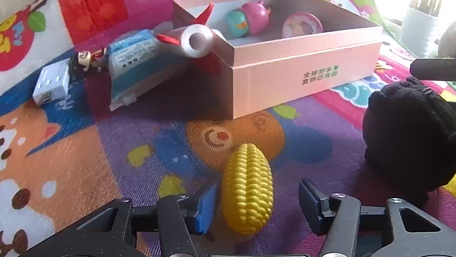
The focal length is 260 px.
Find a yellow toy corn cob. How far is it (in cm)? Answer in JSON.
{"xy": [247, 187], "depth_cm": 12.9}
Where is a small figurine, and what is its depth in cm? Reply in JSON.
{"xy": [90, 60], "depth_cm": 28.9}
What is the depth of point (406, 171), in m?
0.16
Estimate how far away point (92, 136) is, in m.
0.21
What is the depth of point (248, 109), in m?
0.23
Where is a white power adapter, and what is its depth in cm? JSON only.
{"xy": [53, 84], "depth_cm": 24.5}
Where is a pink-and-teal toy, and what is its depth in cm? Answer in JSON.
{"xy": [250, 18], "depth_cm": 36.3}
